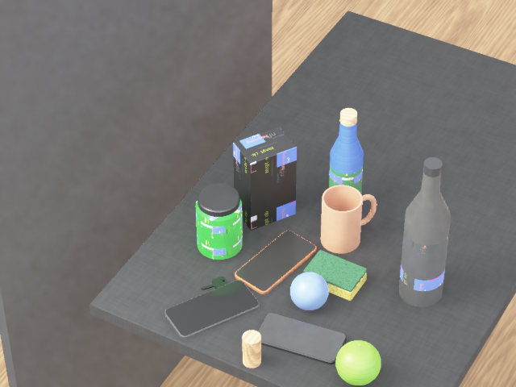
Would you say the phone seen at x=211, y=309 lies more than 6 m from where the camera is? Return a boolean.
False
what is distance of the mug seen at x=343, y=218 to the camera
~2.72 m.
distance from the cylinder seen at x=251, y=348 to the mug seen at x=343, y=218?
~0.32 m.
What's the camera depth reading for the cylinder seen at x=251, y=348?
~2.55 m.
Tell me whether point x=430, y=135 is closer to the camera than point x=253, y=348. Return a boolean.
False
Point x=12, y=315 is less than 4 m from camera, true? Return a boolean.
True
How far does point x=277, y=257 lie from the point of view of this shot?
~2.76 m.
how far is point x=99, y=274 from point x=343, y=228 in real life
~0.62 m.
